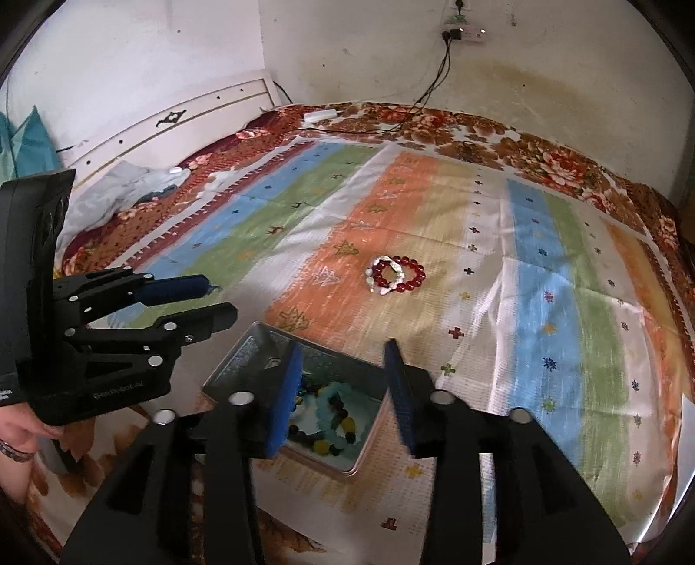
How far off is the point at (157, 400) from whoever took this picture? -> 23.8 cm.
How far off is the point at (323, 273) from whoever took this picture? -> 38.6 cm.
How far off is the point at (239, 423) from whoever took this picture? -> 6.6 cm.
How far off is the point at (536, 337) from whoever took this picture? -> 28.7 cm.
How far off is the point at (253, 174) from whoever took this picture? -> 66.3 cm.
